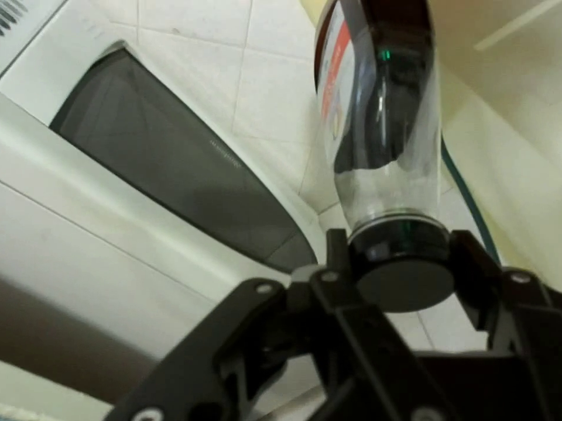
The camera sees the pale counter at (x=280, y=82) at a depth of 506 mm.
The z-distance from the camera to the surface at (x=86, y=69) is 306 mm.
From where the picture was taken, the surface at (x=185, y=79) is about 491 mm away.
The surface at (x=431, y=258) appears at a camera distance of 142 mm.
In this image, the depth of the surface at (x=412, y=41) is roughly 172 mm.
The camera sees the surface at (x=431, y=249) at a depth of 144 mm.
